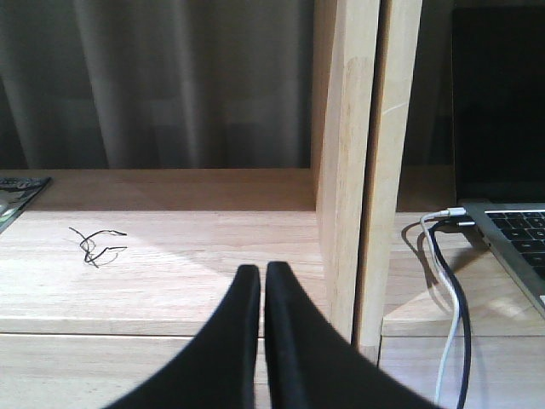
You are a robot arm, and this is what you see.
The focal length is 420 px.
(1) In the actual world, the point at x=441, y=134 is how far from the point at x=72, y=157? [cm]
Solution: Looks like 57.6 centimetres.
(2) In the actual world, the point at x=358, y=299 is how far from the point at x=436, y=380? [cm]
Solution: Looks like 10.6 centimetres.
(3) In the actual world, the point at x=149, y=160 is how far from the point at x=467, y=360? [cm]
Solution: Looks like 52.3 centimetres.
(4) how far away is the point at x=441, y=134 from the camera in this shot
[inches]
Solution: About 24.2 inches from the camera.
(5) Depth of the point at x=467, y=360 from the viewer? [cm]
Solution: Estimated at 32.0 centimetres.
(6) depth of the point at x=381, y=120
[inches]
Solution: Looks like 10.2 inches.
